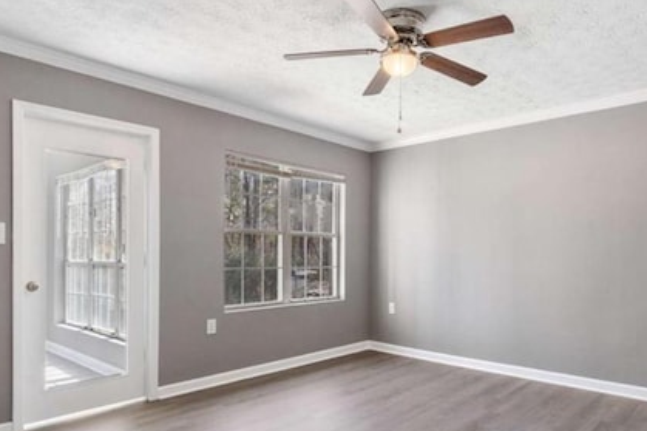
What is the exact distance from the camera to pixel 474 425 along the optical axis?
9.52 ft

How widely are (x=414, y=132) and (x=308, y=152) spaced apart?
114 centimetres

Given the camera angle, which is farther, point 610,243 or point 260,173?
point 260,173

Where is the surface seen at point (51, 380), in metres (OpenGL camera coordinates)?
(-1.80, -1.13, -3.32)

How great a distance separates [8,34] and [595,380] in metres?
4.85

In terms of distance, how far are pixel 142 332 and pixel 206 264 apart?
2.40 ft

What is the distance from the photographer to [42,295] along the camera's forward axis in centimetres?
332

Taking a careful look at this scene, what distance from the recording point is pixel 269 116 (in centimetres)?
458

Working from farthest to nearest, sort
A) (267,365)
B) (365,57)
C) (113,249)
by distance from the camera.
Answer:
1. (267,365)
2. (113,249)
3. (365,57)

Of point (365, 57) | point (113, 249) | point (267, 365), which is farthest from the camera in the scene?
point (267, 365)

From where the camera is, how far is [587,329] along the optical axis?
11.9 feet

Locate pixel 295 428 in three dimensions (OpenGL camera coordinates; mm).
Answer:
(-173, -1403, -2982)

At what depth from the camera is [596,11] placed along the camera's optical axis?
2.38 m

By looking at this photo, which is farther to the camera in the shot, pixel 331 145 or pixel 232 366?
pixel 331 145

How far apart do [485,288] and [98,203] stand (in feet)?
11.1

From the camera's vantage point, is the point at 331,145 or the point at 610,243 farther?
the point at 331,145

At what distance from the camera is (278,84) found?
3739mm

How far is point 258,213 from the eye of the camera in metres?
4.62

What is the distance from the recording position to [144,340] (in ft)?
12.3

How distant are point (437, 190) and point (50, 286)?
11.4 ft

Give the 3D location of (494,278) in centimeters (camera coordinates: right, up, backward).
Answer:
(168, -62, -428)

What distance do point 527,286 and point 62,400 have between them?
148 inches

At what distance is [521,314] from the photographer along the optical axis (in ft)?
13.3
